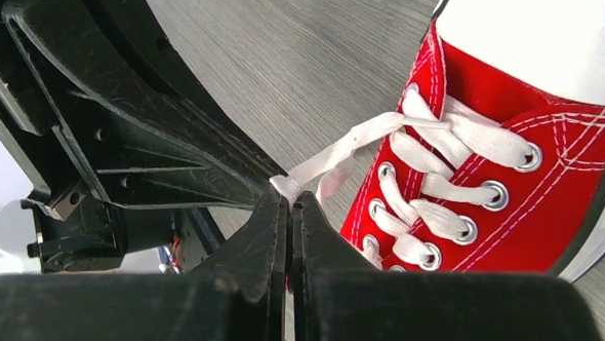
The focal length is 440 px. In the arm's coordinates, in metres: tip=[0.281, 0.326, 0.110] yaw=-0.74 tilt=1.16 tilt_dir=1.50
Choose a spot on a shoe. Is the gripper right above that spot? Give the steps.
Shoe: at (532, 133)
Where the gripper would land: (384, 183)
Error right in the image: about 0.053 m
Error up in the image: about 0.022 m
Image right, in the arm's axes = (cos(yaw), sin(yaw)) = (cos(-0.74), sin(-0.74)) = (0.738, -0.674)
Image up, in the arm's axes = (-sin(yaw), cos(yaw)) = (0.674, 0.738)
Move = error right * image right + error up * image up = 0.053 * (0.738, -0.674) + 0.022 * (0.674, 0.738) = (0.054, -0.019) m
New position = tip + move = (0.281, 0.326) + (0.054, -0.019) = (0.335, 0.307) m
Length of the move = sqrt(0.054^2 + (-0.019)^2) = 0.057 m
Lined up (within 0.02 m)? 0.057 >= 0.02, so no
